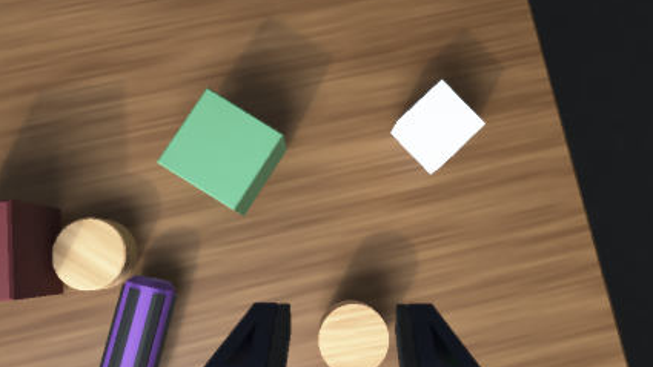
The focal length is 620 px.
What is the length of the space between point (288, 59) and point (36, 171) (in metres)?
0.14

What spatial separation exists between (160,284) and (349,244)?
94 mm

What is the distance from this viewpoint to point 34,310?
312mm

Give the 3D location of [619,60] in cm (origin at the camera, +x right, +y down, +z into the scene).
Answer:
(47.5, -19.9, 98.8)

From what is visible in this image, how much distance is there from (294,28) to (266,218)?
0.336 feet

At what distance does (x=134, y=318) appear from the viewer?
288 mm

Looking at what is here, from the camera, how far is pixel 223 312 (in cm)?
31.3

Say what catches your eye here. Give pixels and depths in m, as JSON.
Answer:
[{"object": "cube", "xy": [225, 151], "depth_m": 0.282}, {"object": "screwdriver", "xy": [132, 350], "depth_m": 0.287}, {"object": "cylinder", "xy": [352, 338], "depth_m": 0.284}, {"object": "block", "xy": [437, 126], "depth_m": 0.296}]

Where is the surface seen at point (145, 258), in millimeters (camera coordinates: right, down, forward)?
(-90, 38, 316)

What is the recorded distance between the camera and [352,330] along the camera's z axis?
284 millimetres

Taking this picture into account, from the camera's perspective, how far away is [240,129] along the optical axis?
283 mm

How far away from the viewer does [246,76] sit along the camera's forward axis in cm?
32.8

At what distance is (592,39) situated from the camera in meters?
0.99

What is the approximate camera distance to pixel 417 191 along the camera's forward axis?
1.057 feet
